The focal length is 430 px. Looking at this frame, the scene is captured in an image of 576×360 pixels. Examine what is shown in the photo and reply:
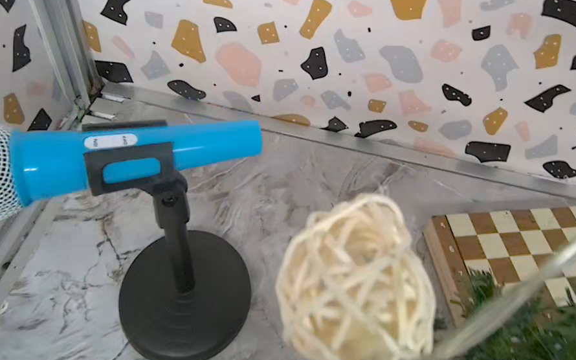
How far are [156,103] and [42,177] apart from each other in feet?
1.114

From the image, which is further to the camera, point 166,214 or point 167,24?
point 167,24

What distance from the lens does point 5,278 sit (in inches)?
16.18

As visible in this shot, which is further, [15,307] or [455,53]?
[455,53]

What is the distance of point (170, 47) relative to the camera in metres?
0.534

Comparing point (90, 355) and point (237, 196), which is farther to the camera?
point (237, 196)

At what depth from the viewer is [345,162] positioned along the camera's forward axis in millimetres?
521

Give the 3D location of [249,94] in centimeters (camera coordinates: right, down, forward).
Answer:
(-4.9, -10.5, 56.6)

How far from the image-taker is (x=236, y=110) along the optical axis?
0.576 metres

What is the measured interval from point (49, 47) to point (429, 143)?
18.75 inches

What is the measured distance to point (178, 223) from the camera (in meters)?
0.310

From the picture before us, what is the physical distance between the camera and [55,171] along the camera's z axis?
0.235 m

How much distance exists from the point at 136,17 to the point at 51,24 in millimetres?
91

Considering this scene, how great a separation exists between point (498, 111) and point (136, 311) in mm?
437

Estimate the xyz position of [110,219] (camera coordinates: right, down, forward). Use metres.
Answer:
(-0.176, 0.035, 0.451)

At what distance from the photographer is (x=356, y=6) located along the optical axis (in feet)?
1.452

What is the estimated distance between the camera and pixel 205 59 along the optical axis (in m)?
0.539

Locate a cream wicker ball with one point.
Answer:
(354, 285)

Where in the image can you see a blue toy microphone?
(75,168)
